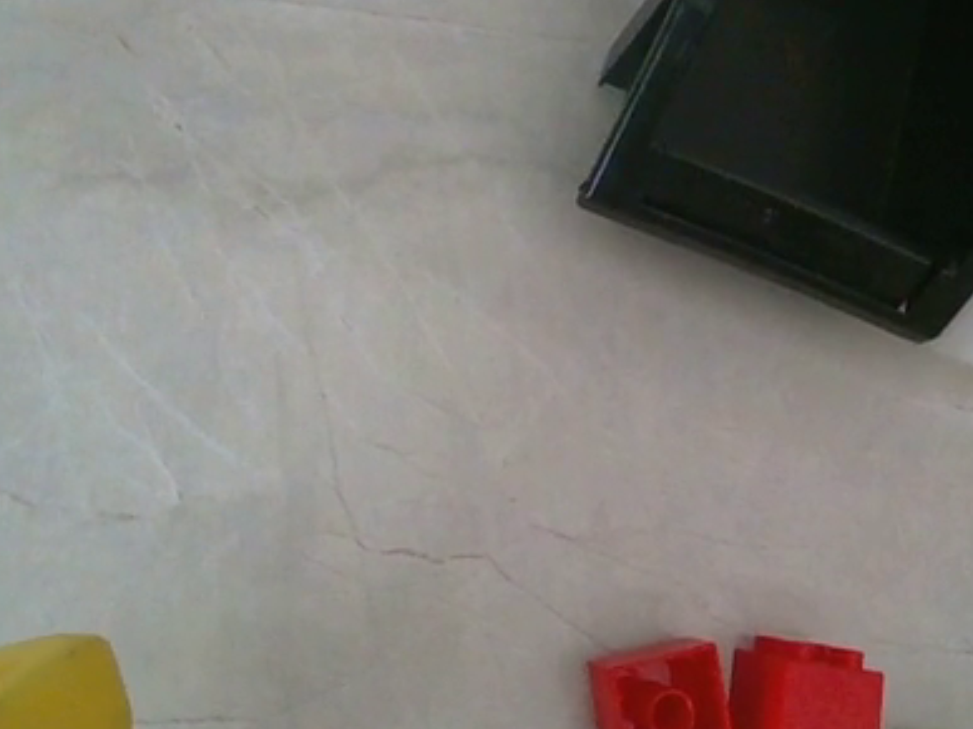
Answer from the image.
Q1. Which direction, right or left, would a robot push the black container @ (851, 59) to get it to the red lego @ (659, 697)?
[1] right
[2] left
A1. 2

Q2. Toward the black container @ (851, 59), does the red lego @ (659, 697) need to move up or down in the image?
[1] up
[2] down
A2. 1

